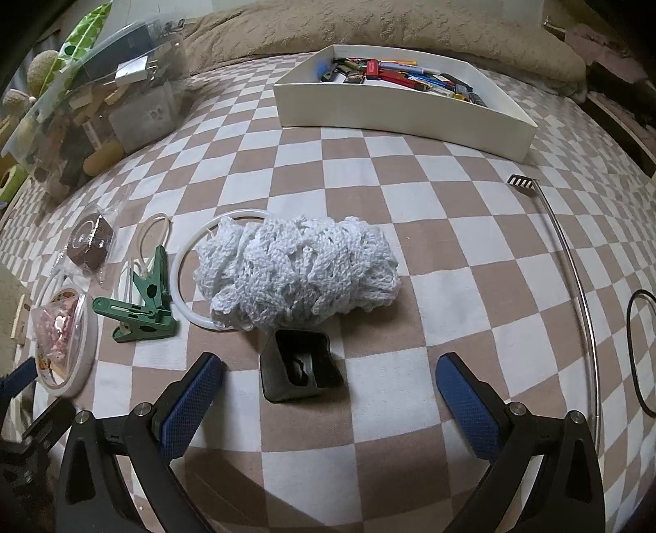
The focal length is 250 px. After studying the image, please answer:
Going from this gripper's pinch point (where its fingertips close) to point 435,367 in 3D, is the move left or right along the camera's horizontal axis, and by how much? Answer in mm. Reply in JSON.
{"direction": "right", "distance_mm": 46}

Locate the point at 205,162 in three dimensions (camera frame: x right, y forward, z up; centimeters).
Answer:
(-11.7, 19.8, 11.2)

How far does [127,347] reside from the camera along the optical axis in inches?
4.34

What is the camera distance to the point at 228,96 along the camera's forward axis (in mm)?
301

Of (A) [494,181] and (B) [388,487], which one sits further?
(A) [494,181]

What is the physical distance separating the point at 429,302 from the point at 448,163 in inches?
5.39

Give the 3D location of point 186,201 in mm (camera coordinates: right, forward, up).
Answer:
(-114, 170, 64)

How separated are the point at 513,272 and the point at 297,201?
0.147m

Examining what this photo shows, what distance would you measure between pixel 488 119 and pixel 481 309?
0.184m

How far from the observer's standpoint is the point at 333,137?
0.207 meters

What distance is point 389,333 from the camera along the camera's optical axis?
11.3cm

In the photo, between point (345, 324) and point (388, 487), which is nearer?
point (388, 487)

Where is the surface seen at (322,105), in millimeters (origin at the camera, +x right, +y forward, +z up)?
(-7, 197, 166)

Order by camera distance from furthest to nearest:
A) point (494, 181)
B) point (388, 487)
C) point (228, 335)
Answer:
point (494, 181) > point (228, 335) > point (388, 487)

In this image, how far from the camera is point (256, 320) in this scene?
8.5 centimetres

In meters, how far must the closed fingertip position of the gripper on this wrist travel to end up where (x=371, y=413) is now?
0.042

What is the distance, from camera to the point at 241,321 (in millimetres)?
87

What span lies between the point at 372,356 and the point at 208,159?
0.221 meters

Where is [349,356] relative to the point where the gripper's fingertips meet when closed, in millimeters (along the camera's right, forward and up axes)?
(7, -21, 4)

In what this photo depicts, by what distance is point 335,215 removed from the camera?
0.504 ft

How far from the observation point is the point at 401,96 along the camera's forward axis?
17.3 centimetres

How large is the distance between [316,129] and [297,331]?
0.209 meters

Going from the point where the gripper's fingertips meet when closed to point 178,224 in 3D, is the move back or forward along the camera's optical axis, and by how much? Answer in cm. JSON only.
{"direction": "forward", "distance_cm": 2.9}

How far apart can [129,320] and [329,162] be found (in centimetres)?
17.5

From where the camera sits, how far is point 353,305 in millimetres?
99

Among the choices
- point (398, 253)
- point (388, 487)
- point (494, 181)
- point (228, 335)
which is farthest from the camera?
point (494, 181)

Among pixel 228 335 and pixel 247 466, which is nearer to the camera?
pixel 247 466
